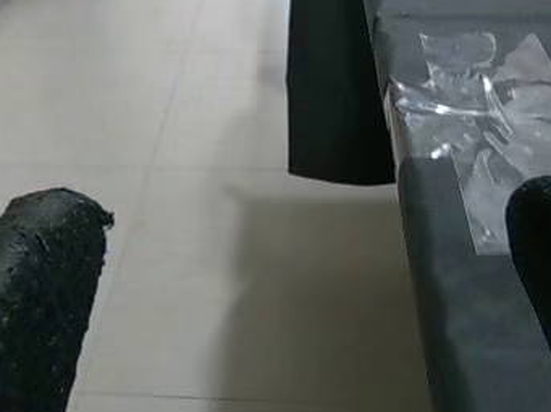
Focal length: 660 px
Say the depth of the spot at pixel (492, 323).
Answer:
The spot at pixel (492, 323) sits about 16.9 cm away.
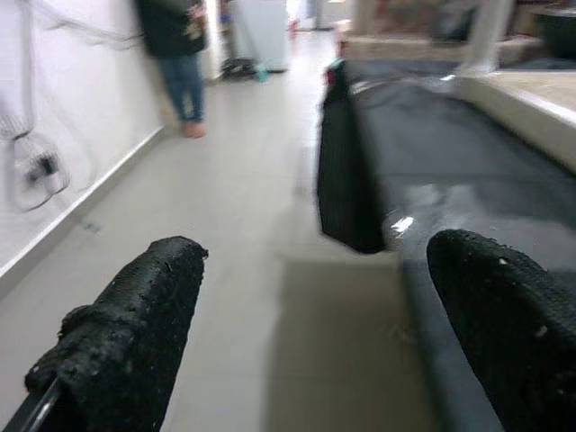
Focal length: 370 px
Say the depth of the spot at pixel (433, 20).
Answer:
The spot at pixel (433, 20) sits about 95.5 cm away.
